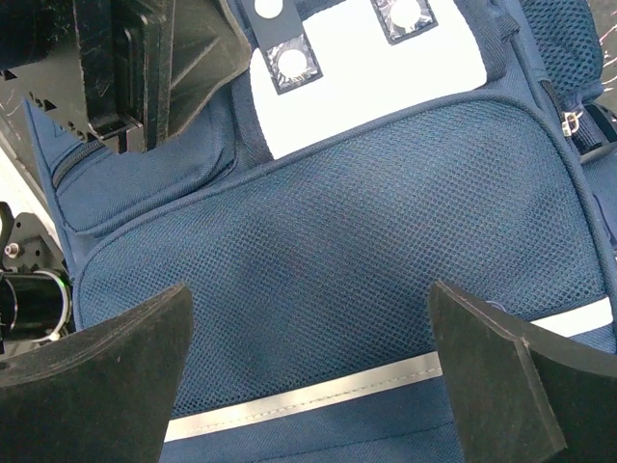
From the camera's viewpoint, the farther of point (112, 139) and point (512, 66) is point (512, 66).
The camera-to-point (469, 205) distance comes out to 166 mm.
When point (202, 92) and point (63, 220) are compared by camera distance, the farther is point (63, 220).
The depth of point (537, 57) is 211 mm.
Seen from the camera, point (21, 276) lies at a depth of 365 mm.
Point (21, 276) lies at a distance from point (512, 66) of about 404 mm.
